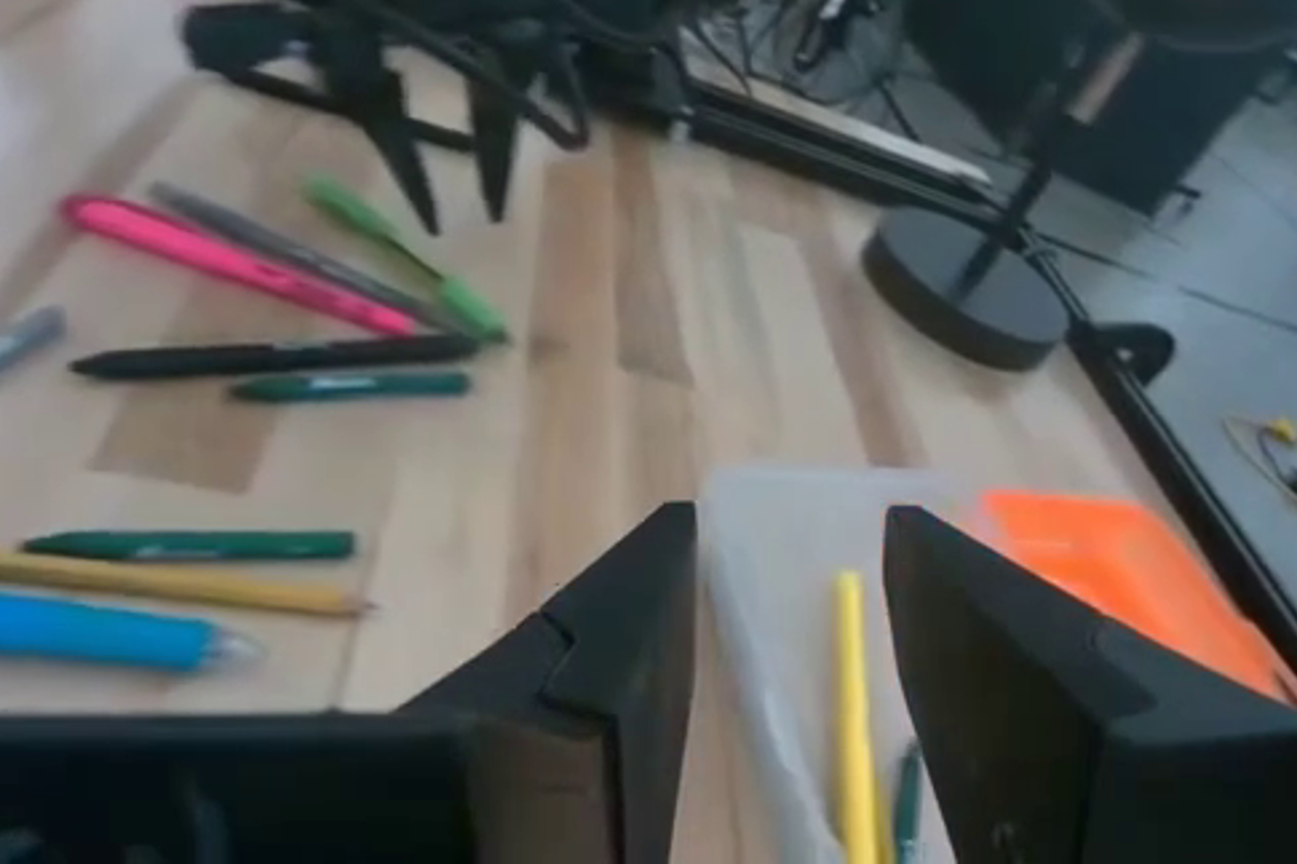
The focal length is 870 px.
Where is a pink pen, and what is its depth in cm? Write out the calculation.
Location: (105, 218)
Edge pixels: (66, 200), (417, 329)
Size in the image = sqrt((417 - 66)**2 + (329 - 200)**2) = 374 px
Physical size ~ 14.4 cm
Distance from the camera = focal length * physical size / size in the image = 870 * 14.4 / 374 = 33.5 cm
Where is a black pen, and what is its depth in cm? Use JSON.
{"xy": [276, 357], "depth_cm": 32.6}
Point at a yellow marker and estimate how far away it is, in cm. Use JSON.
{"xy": [859, 811], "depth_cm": 27.6}
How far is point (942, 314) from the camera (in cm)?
56.0
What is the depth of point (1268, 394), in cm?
323.0
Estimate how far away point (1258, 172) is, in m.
5.26
